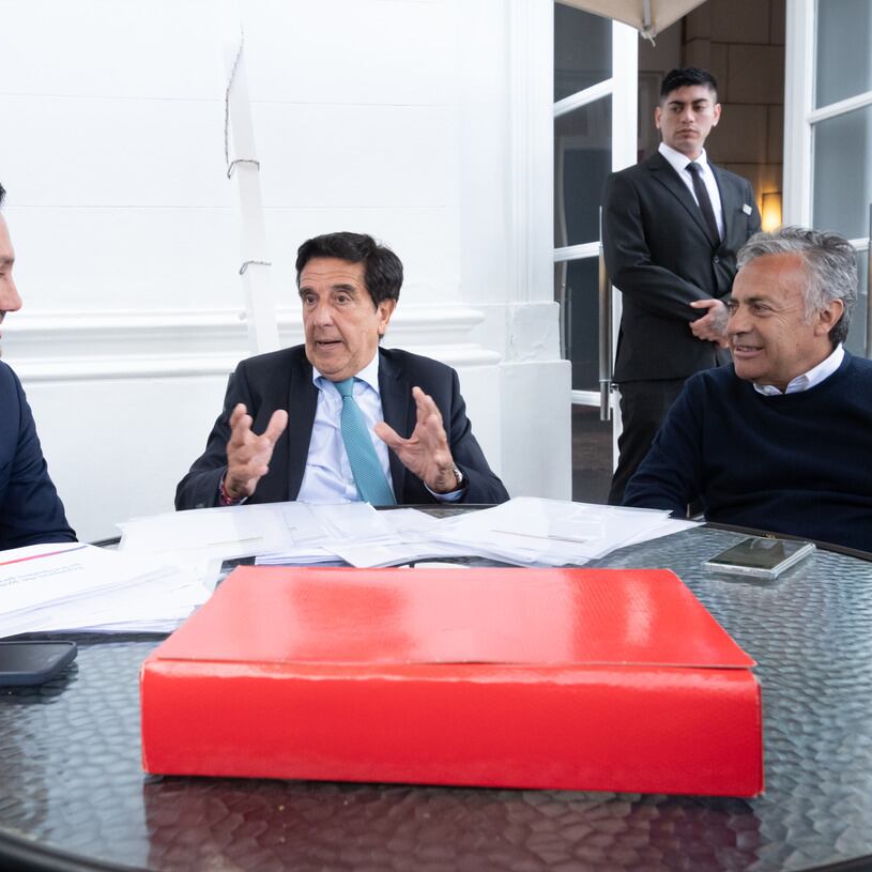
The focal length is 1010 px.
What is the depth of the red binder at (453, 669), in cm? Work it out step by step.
Edge pixels: (140, 669), (762, 692)
Actual size across the line of sight ≈ 39.2 cm
Size in pixels = √((762 - 140)² + (692 - 669)²) = 622 px
Depth = focal length × actual size / size in pixels = 1010 × 39.2 / 622 = 63.7 cm
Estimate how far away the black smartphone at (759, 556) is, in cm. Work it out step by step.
Edge pixels: (703, 564), (815, 546)
Actual size across the line of sight ≈ 14.3 cm
Size in pixels = √((815 - 703)² + (564 - 546)²) = 113 px
Depth = focal length × actual size / size in pixels = 1010 × 14.3 / 113 = 127.8 cm
